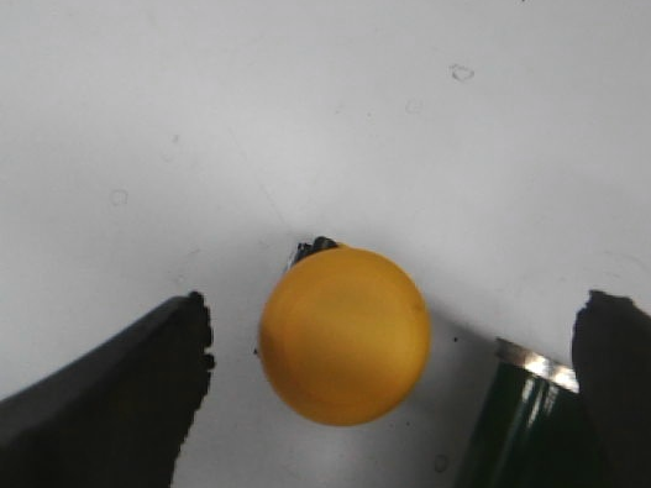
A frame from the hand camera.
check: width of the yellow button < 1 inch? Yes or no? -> no
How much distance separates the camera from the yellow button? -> 5.3 inches
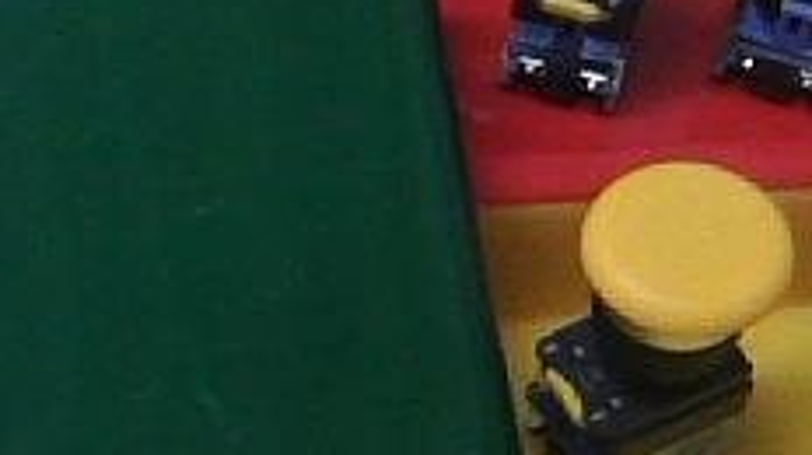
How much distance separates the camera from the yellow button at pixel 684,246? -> 12.2 inches
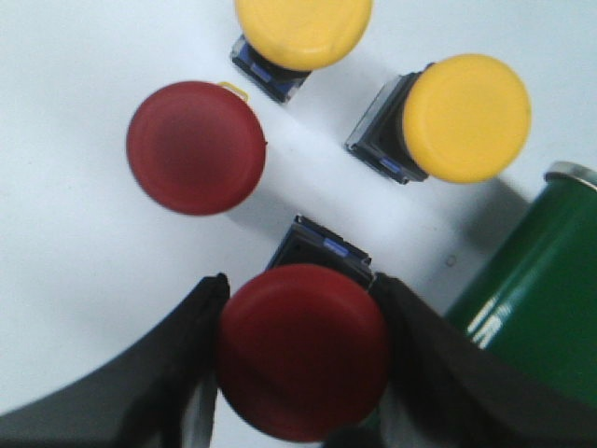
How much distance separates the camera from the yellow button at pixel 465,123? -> 5.4 inches
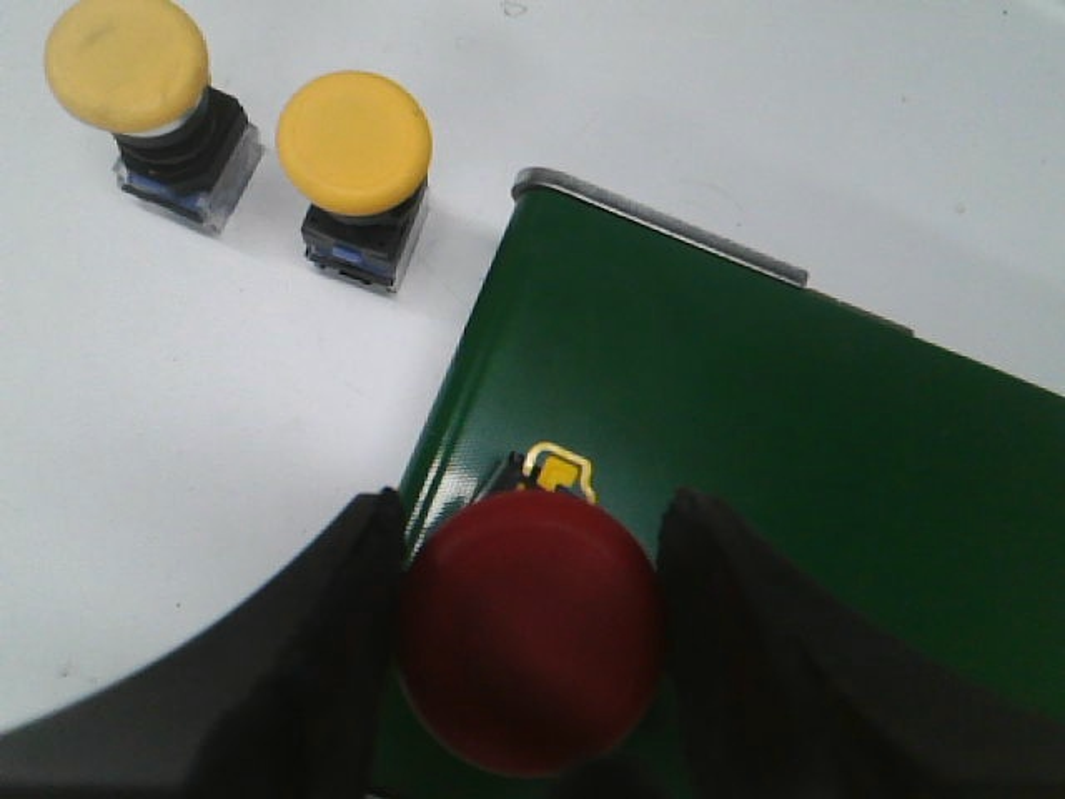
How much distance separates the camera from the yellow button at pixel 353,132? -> 8.2 inches
